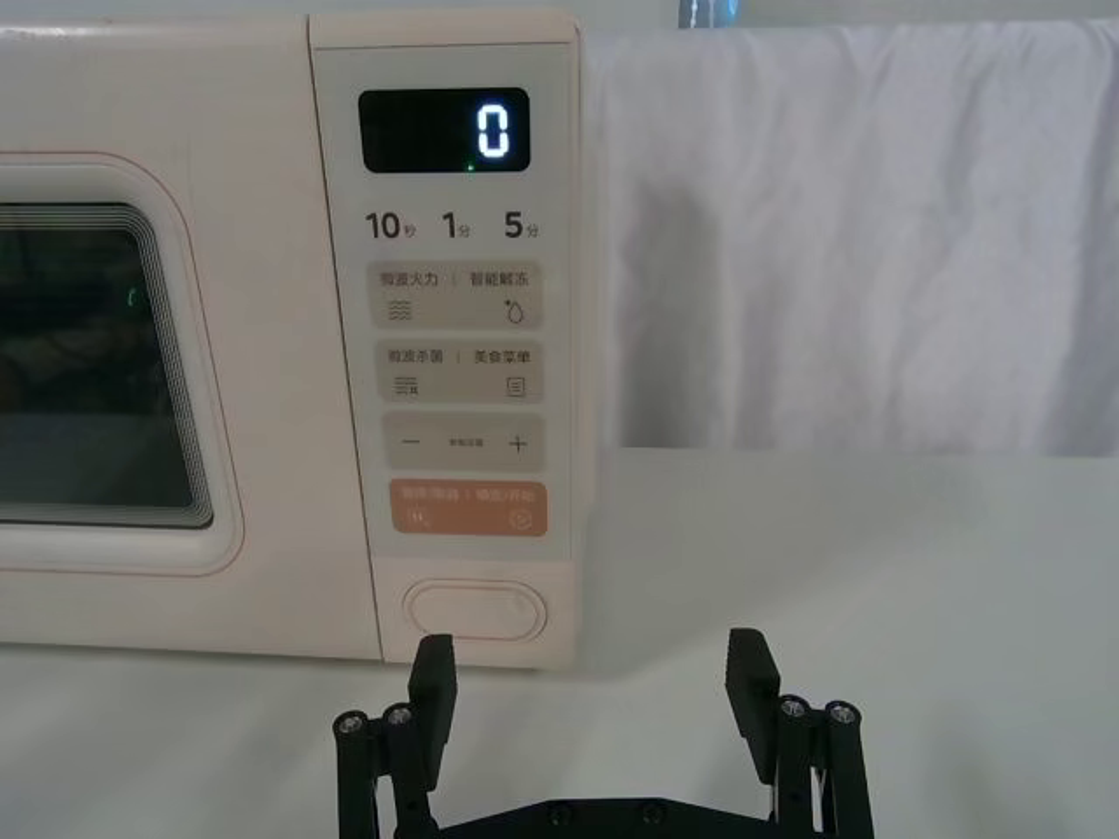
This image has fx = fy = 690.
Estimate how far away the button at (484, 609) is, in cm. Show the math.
Physical size ≈ 5.7 cm
Edges: (404, 607), (546, 612)
Size in pixels = √((546 − 404)² + (612 − 607)²) = 142 px
Distance = focal length × physical size ÷ size in pixels = 690 × 5.7 ÷ 142 = 27.7 cm
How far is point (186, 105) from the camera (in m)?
0.21
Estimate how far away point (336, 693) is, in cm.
28.9
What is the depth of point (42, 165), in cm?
22.3
